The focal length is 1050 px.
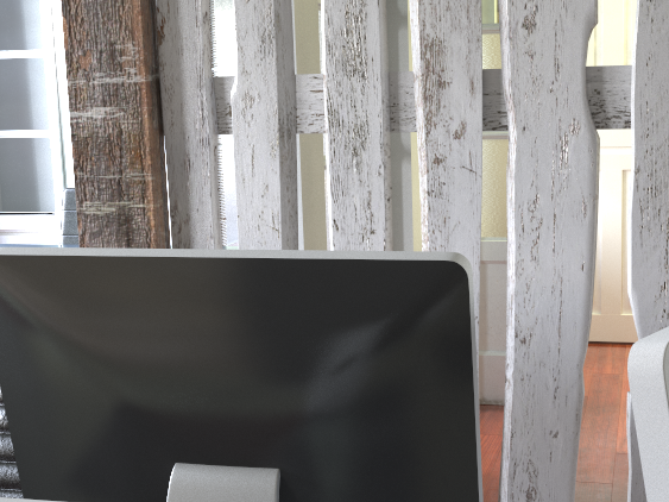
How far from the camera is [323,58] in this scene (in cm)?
211

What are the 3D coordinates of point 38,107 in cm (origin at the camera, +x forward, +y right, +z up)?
(629, -172, 83)

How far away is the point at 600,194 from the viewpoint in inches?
212

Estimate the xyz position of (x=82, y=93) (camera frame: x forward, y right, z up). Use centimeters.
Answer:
(221, -52, 32)

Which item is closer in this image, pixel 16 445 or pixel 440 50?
pixel 16 445

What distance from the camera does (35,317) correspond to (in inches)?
40.6

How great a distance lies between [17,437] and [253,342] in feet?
0.99

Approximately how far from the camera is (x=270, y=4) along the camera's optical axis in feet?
6.94

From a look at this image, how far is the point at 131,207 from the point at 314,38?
0.63m

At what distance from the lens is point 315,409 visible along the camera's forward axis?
0.96 metres

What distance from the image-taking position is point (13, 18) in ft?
20.5

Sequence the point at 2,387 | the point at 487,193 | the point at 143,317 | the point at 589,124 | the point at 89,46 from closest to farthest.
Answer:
1. the point at 143,317
2. the point at 2,387
3. the point at 589,124
4. the point at 89,46
5. the point at 487,193

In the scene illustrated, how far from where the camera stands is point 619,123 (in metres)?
1.97

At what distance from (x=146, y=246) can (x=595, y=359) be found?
11.3 ft

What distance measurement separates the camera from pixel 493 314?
447 cm

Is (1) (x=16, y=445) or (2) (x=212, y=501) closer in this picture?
(2) (x=212, y=501)

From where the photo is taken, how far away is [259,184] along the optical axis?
85.8 inches

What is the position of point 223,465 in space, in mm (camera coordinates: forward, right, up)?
(1009, -104, -204)

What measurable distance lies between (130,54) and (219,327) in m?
1.32

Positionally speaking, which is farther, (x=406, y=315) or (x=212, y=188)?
(x=212, y=188)

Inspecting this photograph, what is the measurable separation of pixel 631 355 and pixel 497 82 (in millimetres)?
1493

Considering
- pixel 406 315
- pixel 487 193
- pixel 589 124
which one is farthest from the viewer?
pixel 487 193

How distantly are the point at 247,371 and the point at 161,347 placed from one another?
0.09 meters
